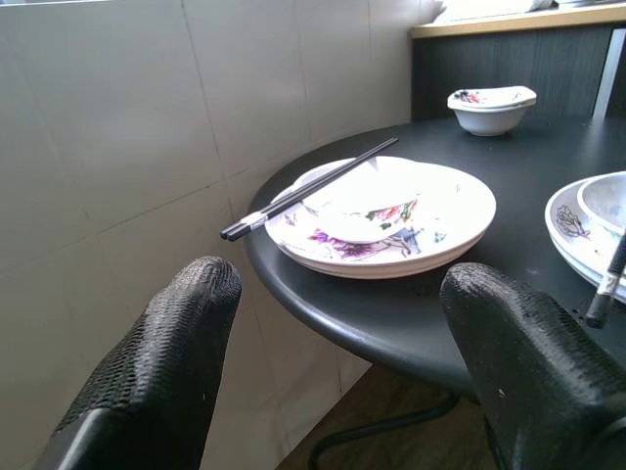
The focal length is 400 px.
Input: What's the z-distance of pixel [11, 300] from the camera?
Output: I'd say 42.7 cm.
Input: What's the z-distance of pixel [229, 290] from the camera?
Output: Close to 9.1 cm.
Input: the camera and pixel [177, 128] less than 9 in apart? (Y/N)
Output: N
